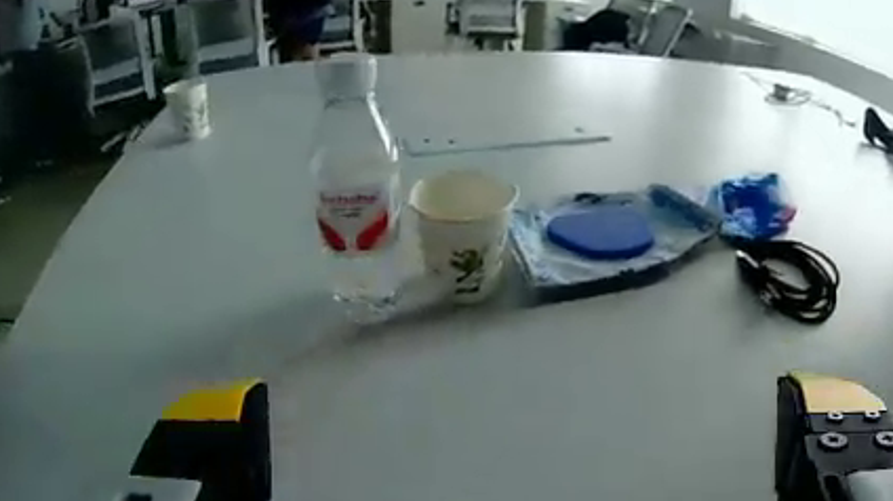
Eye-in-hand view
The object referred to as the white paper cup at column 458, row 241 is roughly 8.4 centimetres long.
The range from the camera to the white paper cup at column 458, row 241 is 28.2 centimetres.
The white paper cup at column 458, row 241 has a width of 6.0 centimetres.
